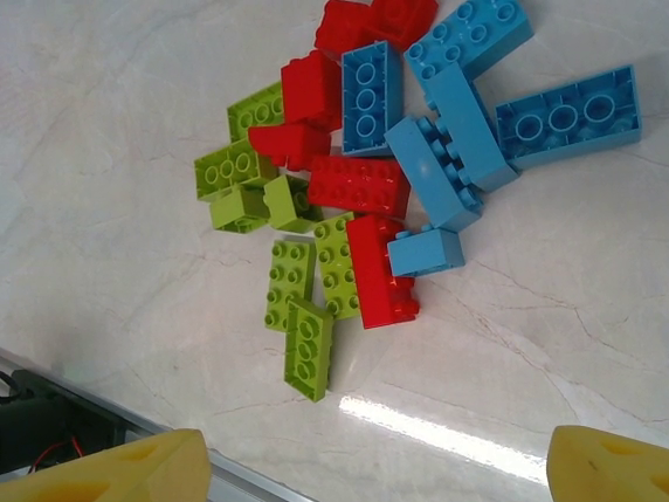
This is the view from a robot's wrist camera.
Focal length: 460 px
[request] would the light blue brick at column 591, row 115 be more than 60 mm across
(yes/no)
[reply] No
